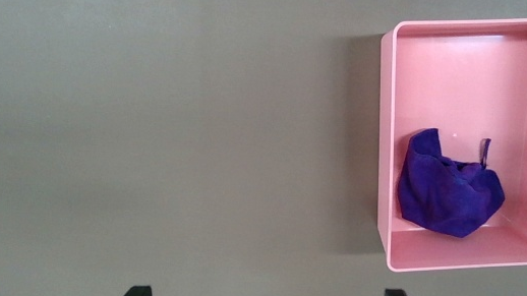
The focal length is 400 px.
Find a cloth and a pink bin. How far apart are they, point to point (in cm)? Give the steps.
Cloth: pixel (448, 196), depth ≈ 54.4 cm
Pink bin: pixel (387, 142), depth ≈ 52.1 cm
Gap across the image ≈ 11.6 cm
Depth gap = 54.4 − 52.1 = 2.3 cm
Total distance = √(gap across the image² + depth gap²) = √(11.6² + 2.3²) = 11.8 cm
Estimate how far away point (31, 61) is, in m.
0.539
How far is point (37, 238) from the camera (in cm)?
60.6
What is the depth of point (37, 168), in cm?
57.7
